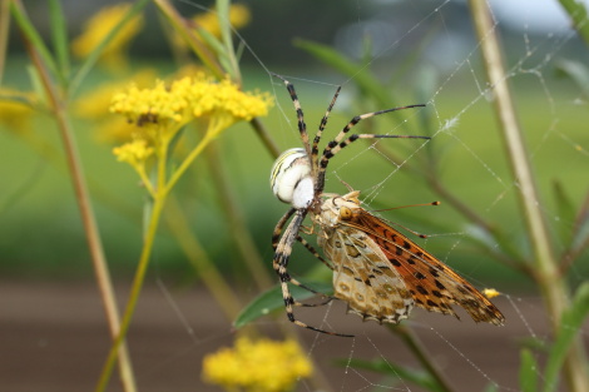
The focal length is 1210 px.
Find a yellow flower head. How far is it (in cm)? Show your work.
Position in the image: (188, 104)
Edge pixels: (110, 108), (271, 102)
Size in the image = √((271 − 110)² + (108 − 102)²) = 161 px
Real size ≈ 3.3 cm
Distance from the camera = focal length × real size ÷ size in the image = 1210 × 3.3 ÷ 161 = 24.8 cm
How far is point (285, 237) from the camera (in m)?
0.258
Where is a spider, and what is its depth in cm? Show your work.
Position in the image: (308, 189)
Edge pixels: (288, 317), (338, 87)
Size in the image = √((338 − 288)² + (317 − 87)²) = 235 px
Real size ≈ 4.9 cm
Distance from the camera = focal length × real size ÷ size in the image = 1210 × 4.9 ÷ 235 = 25.2 cm
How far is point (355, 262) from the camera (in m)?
0.229
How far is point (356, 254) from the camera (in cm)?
22.9
